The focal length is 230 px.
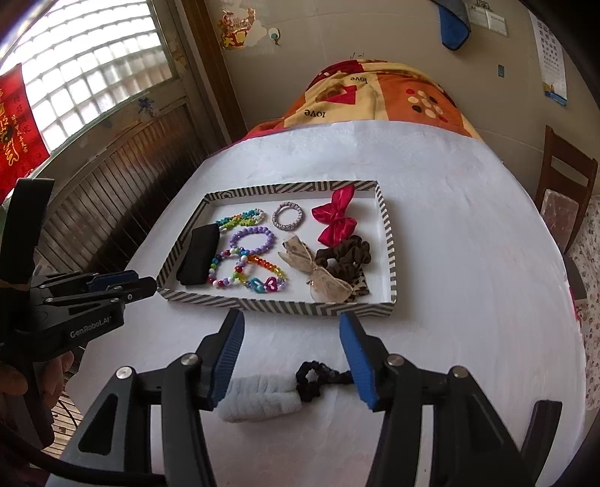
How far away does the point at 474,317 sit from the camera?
0.210m

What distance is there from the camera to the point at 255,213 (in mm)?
401

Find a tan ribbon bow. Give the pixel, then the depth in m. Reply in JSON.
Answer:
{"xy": [326, 277], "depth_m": 0.261}

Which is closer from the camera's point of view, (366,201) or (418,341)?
(418,341)

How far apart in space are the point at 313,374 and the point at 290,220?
9.62 inches

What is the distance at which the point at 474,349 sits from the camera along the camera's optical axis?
187 mm

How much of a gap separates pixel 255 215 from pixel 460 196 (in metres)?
0.389

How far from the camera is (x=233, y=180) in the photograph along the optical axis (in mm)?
506

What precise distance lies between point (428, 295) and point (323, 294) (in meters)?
0.135

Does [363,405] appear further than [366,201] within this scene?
No

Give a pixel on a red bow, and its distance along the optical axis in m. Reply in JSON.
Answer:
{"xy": [336, 217], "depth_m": 0.330}

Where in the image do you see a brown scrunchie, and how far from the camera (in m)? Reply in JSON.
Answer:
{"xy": [345, 259], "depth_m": 0.280}

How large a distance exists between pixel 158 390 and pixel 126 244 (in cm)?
58.2

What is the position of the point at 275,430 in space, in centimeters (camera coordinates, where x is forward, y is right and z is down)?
(18.7, -1.4, 18.1)

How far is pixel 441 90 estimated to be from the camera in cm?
45.5

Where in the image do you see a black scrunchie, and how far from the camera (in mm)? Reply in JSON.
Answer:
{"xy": [319, 377], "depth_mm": 207}

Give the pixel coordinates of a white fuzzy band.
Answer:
[263, 397]

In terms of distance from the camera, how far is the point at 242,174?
508 millimetres

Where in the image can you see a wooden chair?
(563, 187)

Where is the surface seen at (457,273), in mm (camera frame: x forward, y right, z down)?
(253, 231, 24)

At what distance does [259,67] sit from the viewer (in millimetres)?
633

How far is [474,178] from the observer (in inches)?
13.66

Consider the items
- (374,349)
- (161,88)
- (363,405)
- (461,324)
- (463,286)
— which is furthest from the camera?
(161,88)
